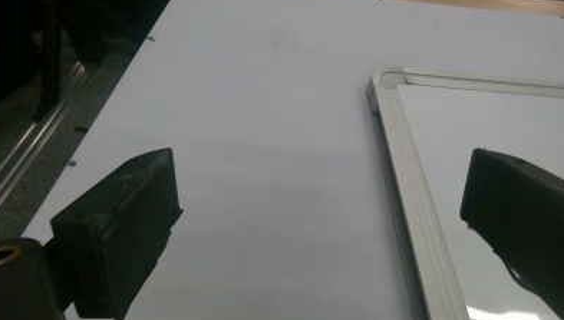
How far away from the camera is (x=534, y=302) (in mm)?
132

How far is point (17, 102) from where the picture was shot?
41.32 inches

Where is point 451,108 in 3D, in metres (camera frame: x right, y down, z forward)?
(0.112, -0.034, 0.203)

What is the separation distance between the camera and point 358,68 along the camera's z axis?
23.6 cm

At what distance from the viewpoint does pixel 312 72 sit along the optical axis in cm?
22.7

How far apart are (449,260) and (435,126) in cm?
9.0

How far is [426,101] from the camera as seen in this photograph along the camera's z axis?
8.07 inches

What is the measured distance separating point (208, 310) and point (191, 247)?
28mm

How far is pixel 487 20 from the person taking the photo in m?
0.31

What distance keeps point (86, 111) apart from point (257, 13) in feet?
3.35

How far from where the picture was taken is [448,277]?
0.13 meters

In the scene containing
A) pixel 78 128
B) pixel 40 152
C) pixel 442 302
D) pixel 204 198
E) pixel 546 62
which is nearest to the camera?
pixel 442 302

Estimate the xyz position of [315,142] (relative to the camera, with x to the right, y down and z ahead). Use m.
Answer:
(0.019, -0.010, 0.184)

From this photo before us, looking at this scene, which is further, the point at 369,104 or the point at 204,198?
the point at 369,104

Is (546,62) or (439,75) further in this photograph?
(546,62)

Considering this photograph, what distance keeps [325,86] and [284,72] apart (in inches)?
1.23

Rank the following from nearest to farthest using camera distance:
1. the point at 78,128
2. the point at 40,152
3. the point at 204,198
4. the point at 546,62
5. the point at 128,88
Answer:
the point at 204,198 → the point at 128,88 → the point at 546,62 → the point at 40,152 → the point at 78,128

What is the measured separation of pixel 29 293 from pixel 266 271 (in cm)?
9.5

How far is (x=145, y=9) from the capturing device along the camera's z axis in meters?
1.18

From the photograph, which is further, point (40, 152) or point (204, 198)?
point (40, 152)

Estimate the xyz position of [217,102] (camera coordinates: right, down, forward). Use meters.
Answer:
(-0.041, -0.036, 0.197)

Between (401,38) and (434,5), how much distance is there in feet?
0.31

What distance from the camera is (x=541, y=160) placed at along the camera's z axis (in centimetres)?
18.2
